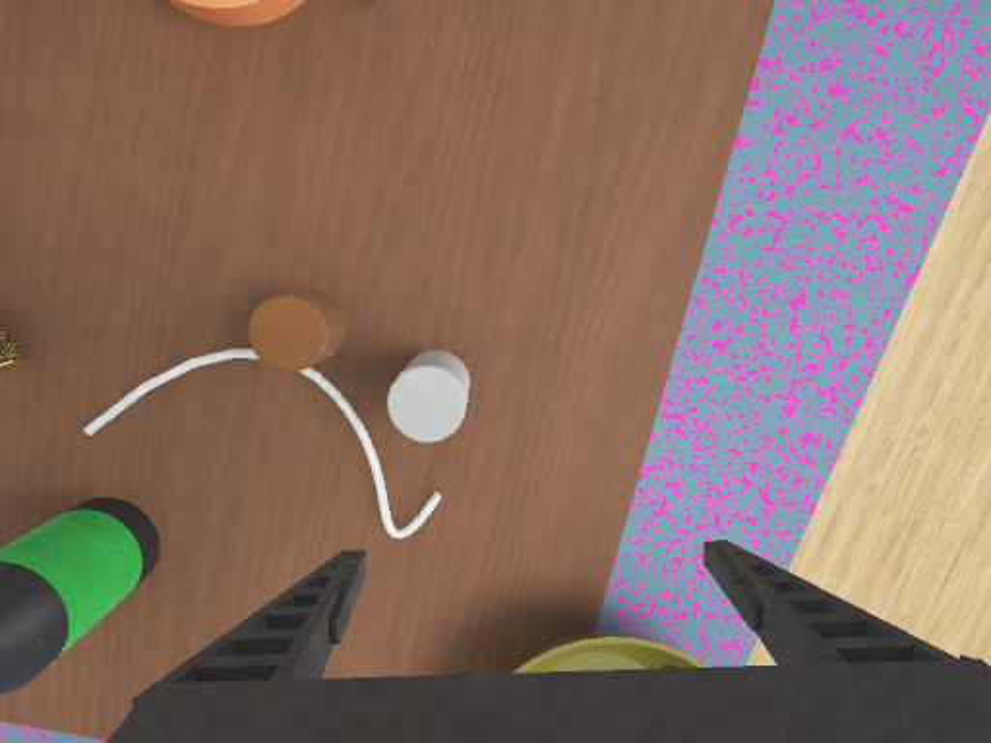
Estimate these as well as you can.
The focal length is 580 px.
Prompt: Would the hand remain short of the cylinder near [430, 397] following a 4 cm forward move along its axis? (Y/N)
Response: Y

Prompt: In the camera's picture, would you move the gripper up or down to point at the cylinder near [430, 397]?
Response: up

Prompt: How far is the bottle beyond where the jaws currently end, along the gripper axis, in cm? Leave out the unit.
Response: 5.6

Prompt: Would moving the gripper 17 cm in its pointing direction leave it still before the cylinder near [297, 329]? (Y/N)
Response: N

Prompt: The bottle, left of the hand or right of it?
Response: left

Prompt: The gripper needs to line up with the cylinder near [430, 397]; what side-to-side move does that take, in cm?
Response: 3.5 left

